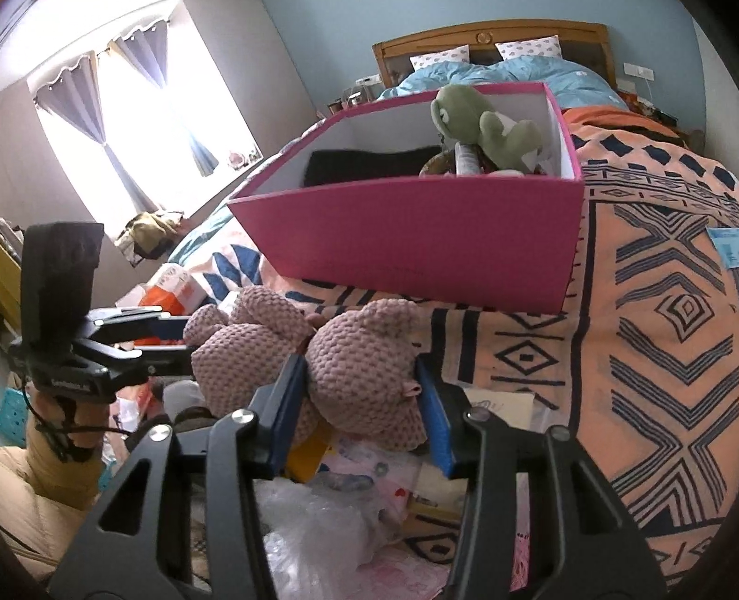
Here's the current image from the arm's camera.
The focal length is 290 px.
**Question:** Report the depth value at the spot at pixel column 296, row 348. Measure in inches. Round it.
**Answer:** about 6 inches

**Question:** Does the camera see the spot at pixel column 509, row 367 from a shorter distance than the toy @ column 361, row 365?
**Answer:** nope

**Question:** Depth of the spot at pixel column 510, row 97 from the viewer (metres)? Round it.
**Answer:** about 0.25 metres

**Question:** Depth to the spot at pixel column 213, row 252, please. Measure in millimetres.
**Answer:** about 440 millimetres

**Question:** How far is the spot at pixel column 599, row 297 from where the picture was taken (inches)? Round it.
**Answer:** about 7 inches

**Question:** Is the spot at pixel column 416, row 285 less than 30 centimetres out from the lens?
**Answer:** yep

